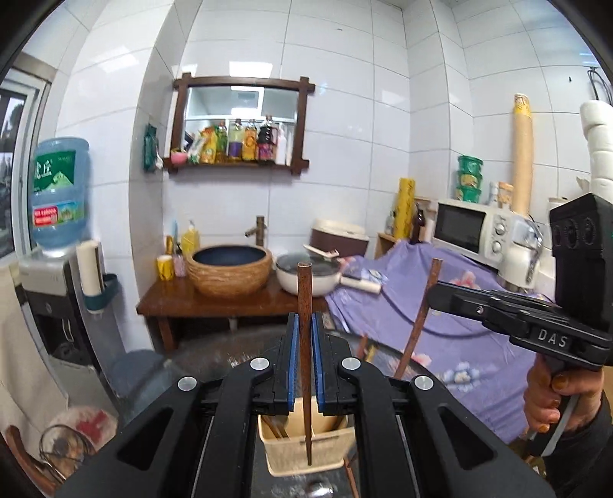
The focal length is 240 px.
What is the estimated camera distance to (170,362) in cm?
51.1

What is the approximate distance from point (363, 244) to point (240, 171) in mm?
745

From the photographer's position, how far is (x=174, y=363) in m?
0.512

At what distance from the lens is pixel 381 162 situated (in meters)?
1.322

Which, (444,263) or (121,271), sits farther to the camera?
(444,263)

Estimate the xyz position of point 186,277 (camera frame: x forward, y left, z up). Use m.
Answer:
(1.053, 0.592, -0.097)

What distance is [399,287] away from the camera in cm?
98.1

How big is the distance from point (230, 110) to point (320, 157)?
572 mm

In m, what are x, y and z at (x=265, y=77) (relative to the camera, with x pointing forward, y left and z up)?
(0.964, 0.216, 0.954)

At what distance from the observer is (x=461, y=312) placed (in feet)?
0.415

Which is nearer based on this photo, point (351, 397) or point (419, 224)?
point (351, 397)

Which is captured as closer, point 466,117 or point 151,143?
point 151,143

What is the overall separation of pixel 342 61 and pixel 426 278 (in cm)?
134.6

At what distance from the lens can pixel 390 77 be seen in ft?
3.779

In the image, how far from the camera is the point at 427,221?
113.5 cm

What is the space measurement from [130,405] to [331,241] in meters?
1.019

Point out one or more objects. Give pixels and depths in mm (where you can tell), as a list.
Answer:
- wooden side table (230, 303): 867 mm
- microwave (471, 230): 853 mm
- cream utensil basket (288, 454): 242 mm
- brown wooden chopstick (305, 291): 109 mm
- purple flowered cloth (452, 318)
- woven basin (229, 270): 834 mm

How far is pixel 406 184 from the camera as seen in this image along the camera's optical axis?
120.7cm
